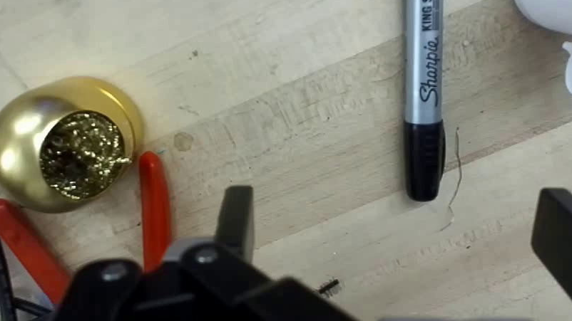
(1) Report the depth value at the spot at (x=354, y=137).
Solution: 326 mm.
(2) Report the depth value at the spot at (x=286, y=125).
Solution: 322 mm.
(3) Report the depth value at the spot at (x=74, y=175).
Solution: 265 mm.
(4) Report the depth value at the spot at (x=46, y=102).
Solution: 263 mm.
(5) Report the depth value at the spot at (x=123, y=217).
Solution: 338 mm.
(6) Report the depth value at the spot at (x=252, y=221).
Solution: 142 mm.
